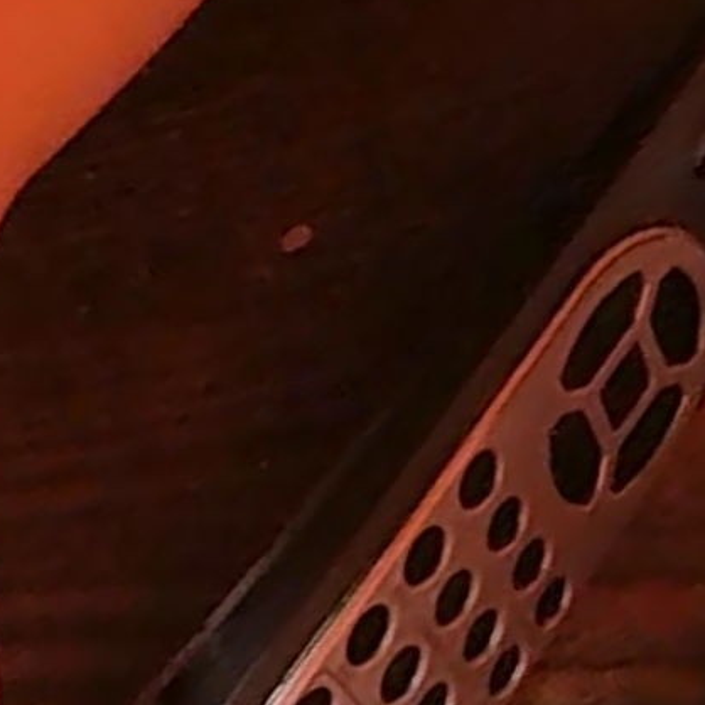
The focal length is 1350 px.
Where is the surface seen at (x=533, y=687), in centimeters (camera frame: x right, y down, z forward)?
(2.4, 4.5, 18.1)

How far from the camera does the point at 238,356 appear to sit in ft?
0.64

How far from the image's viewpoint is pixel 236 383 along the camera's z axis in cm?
19.4

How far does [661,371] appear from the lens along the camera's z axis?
17.4cm

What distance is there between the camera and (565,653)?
0.18 m

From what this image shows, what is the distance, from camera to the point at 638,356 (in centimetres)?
17.1

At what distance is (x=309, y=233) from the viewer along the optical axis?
0.20 m

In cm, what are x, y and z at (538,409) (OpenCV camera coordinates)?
(2.2, 0.7, 15.6)

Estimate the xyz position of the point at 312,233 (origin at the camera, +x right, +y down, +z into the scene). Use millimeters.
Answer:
(-6, -18, 202)

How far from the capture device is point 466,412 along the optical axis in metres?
0.15

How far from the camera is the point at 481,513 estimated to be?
0.15 meters

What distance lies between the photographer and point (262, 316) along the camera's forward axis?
0.20 metres
